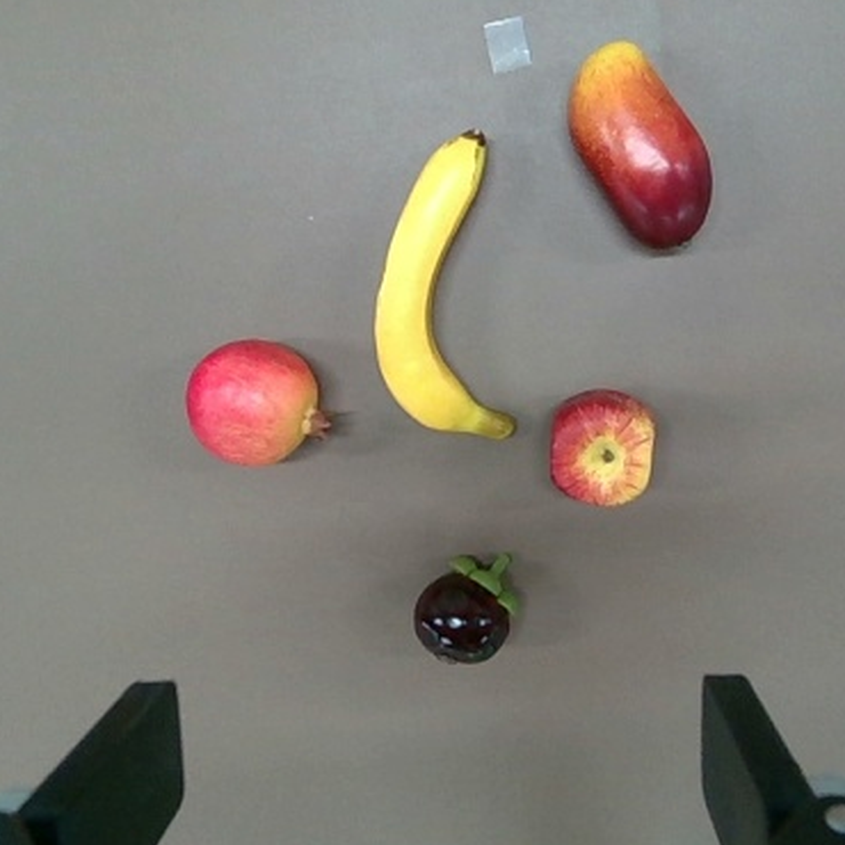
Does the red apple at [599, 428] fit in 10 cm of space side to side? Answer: yes
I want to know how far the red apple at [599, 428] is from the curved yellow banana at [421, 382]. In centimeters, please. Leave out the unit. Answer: 11.3
